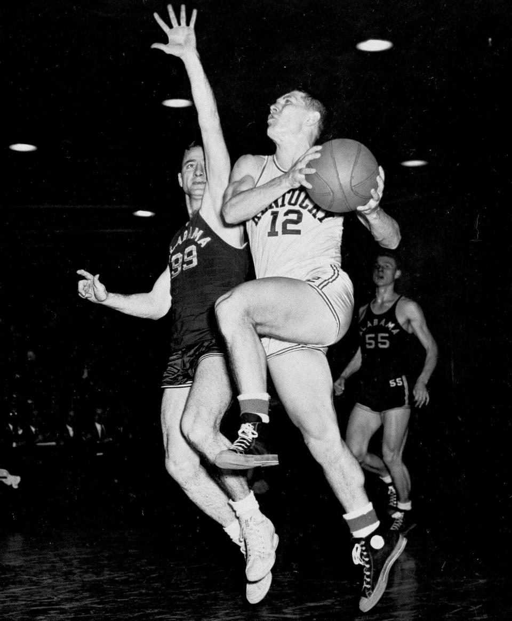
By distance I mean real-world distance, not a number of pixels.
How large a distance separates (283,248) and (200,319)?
653 mm

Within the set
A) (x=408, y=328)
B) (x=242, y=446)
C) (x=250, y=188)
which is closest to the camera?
(x=242, y=446)

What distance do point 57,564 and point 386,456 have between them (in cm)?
261

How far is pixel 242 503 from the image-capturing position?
10.9 ft

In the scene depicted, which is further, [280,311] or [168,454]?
[168,454]

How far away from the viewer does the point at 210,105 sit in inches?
136

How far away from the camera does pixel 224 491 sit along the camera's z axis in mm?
3584

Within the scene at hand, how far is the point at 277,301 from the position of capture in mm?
2865

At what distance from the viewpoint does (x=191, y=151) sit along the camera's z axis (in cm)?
416

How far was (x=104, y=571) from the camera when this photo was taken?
4254mm

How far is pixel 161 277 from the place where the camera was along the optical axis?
4277 mm

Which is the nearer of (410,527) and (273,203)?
(273,203)

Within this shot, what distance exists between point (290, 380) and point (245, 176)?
1018 millimetres

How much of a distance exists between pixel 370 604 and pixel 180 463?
1.15 meters

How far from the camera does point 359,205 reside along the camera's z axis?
3123 millimetres

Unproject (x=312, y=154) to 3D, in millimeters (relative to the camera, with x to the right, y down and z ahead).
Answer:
(242, -667, 2982)

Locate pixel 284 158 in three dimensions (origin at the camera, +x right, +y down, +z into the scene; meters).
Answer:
(0.14, -0.74, 3.41)

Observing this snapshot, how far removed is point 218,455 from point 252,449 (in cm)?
16

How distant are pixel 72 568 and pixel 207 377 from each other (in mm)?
1829

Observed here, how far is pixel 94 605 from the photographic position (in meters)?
3.41

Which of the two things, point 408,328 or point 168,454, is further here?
point 408,328

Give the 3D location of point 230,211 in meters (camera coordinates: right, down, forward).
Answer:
(-0.11, -0.45, 3.16)

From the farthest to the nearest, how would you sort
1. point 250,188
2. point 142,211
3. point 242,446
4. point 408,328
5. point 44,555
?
point 142,211 > point 408,328 > point 44,555 > point 250,188 > point 242,446
